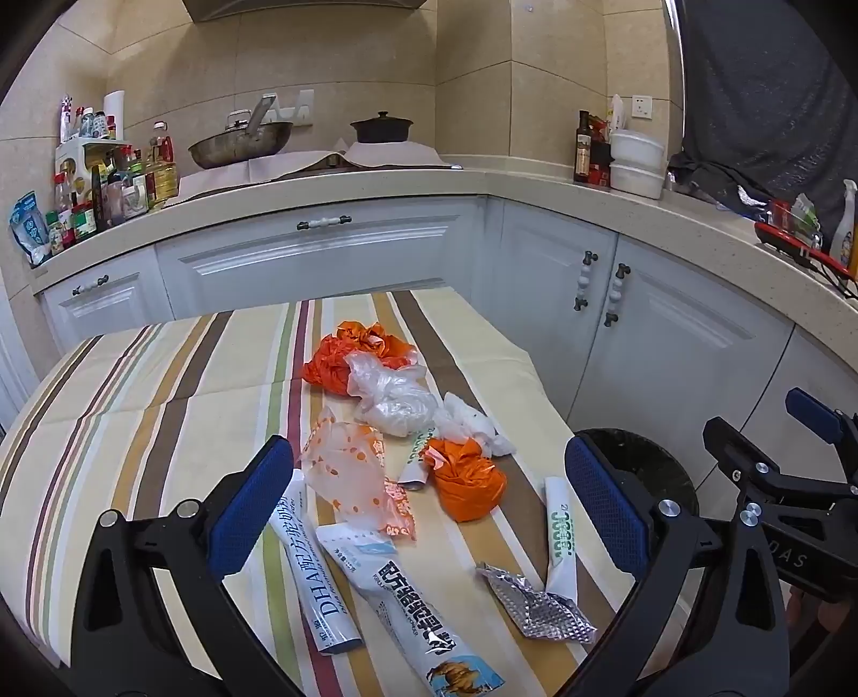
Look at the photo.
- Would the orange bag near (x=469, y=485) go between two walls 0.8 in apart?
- no
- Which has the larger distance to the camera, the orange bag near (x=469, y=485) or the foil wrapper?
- The orange bag is farther.
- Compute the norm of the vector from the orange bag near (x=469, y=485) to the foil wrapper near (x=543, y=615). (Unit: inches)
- ~3.6 in
